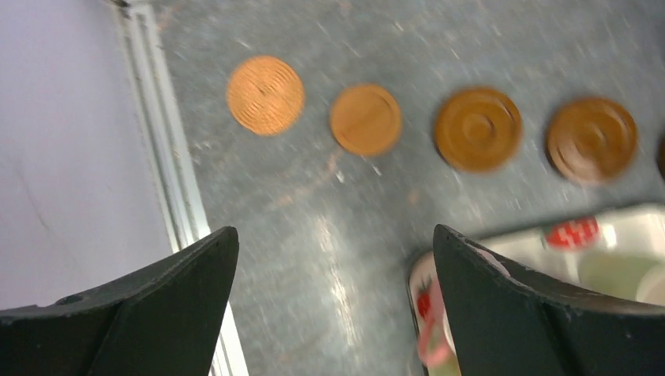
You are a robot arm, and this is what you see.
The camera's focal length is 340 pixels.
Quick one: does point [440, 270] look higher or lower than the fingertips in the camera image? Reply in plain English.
In the camera image, point [440, 270] appears lower than the fingertips.

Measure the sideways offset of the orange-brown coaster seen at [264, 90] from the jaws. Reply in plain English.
The left/right displacement of the orange-brown coaster seen at [264, 90] relative to the tool tip is 9.0 cm left.

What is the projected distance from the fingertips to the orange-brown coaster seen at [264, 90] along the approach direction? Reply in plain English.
Looking down the gripper's axis, the fingertips are behind the orange-brown coaster seen at [264, 90] by 29.4 cm.

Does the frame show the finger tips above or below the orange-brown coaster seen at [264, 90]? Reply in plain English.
The finger tips appear below the orange-brown coaster seen at [264, 90] in the frame.

